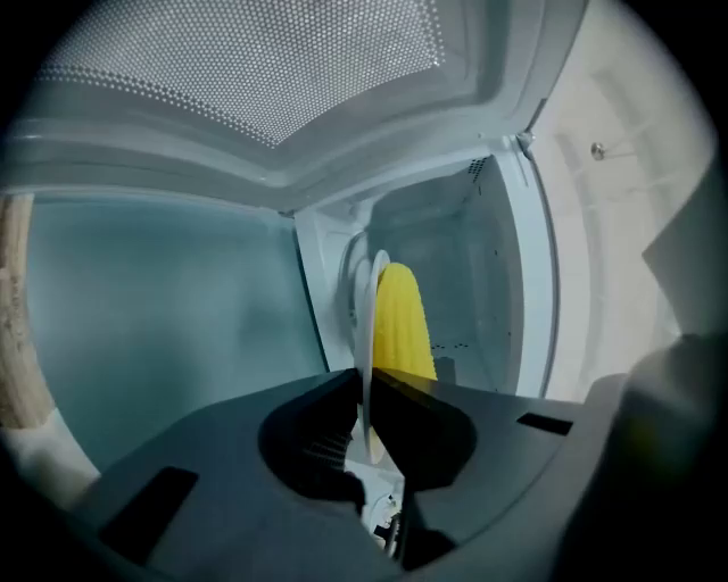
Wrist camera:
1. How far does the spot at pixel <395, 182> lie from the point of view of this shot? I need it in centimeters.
16 cm
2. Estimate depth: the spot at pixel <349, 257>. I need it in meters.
0.22 m
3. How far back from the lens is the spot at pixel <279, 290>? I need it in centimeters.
17 cm
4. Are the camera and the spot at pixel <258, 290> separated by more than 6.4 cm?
yes
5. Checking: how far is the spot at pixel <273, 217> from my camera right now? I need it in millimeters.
171 mm
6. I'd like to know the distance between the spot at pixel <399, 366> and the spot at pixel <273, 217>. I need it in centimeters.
19 cm
